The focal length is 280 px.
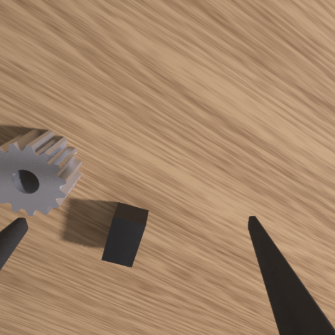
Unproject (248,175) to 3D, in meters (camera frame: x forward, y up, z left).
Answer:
(0.152, -0.004, -0.045)

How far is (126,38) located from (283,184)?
0.369 ft

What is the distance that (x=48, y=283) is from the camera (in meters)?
0.192

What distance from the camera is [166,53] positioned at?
0.128 meters

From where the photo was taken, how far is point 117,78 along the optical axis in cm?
13.4

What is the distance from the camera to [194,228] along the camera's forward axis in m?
0.169

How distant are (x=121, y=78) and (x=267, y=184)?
98mm

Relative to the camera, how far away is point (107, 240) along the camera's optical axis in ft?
0.513

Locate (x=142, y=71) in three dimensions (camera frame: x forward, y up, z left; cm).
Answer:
(13.2, 4.6, 1.2)

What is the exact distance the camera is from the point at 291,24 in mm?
121

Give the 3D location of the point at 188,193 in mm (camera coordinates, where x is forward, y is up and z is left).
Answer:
(159, -15, -12)

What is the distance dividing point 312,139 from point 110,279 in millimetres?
154

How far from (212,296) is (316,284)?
0.071m

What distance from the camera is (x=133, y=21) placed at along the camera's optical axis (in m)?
0.124

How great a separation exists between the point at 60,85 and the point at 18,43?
0.97 inches

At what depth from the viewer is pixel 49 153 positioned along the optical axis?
0.421ft

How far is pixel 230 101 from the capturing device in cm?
13.6
